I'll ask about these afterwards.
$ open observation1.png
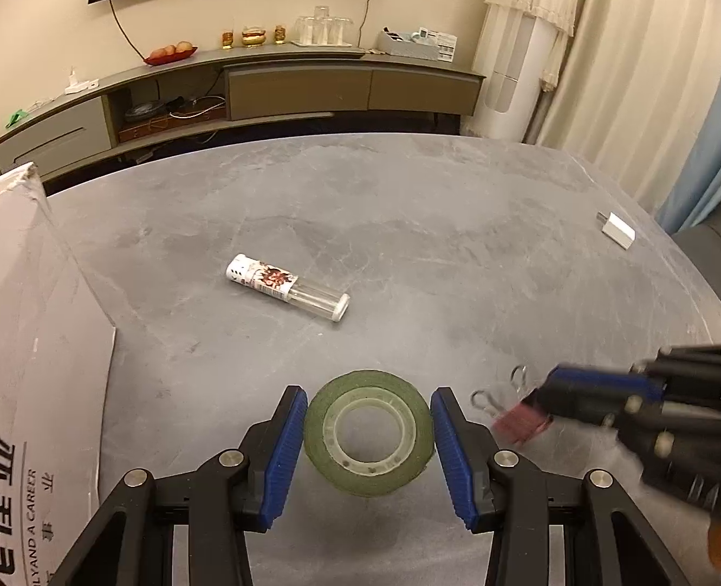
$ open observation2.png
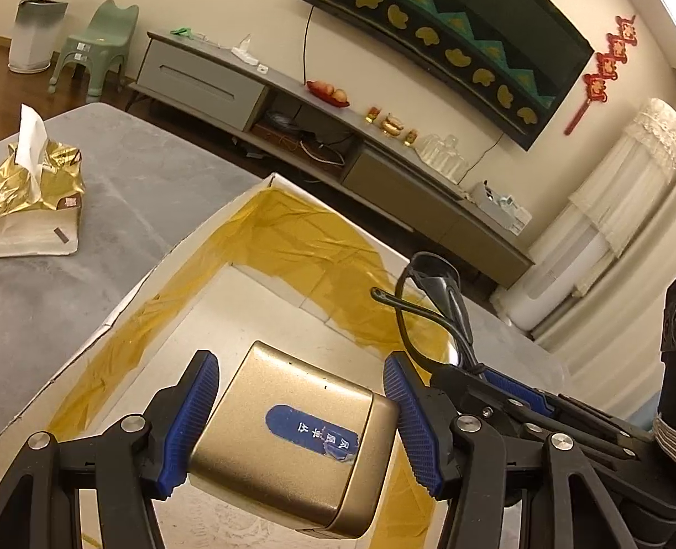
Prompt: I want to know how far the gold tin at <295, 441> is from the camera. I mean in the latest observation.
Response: 86 mm

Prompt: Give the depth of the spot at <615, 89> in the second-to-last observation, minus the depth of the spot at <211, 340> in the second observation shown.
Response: 761 mm

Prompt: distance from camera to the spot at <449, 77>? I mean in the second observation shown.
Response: 1390 mm

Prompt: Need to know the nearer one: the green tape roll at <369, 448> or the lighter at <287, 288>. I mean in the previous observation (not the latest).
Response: the green tape roll

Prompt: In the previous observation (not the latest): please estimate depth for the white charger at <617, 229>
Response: 310 mm

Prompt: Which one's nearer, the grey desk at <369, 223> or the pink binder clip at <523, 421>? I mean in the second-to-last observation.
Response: the pink binder clip

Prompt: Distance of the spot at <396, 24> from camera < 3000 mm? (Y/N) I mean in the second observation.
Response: Y

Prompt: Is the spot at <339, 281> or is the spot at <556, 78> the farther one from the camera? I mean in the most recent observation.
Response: the spot at <556, 78>

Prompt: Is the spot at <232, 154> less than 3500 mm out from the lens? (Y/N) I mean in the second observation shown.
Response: Y

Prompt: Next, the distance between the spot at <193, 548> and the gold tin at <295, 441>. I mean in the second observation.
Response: 172 mm

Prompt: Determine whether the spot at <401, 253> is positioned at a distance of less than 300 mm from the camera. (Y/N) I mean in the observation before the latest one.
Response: Y

